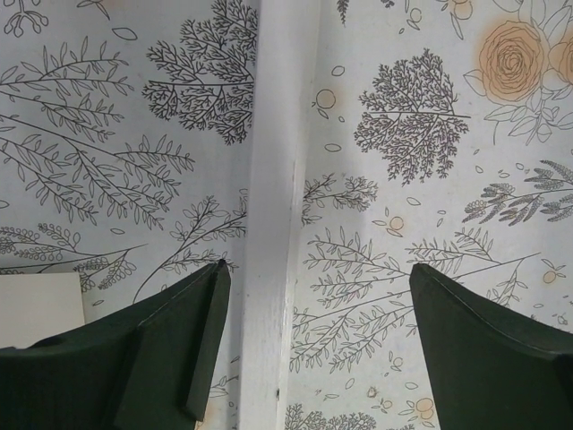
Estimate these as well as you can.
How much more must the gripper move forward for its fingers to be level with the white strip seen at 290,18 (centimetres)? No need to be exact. About 9 centimeters along the axis.
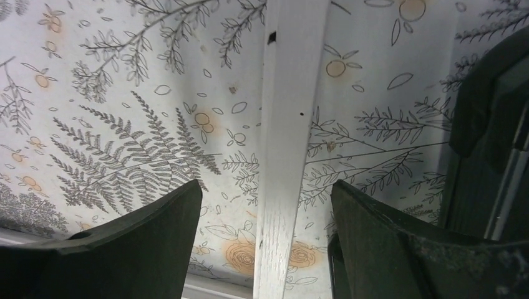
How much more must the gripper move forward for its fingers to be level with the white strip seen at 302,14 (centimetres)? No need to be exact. About 4 centimeters along the axis.
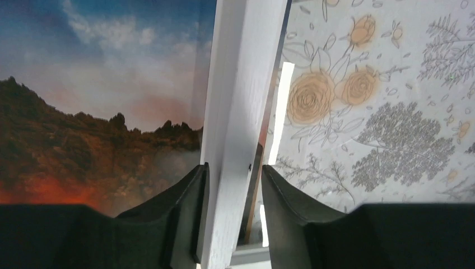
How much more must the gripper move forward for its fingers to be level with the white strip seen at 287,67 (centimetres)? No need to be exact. About 5 centimeters along the axis.
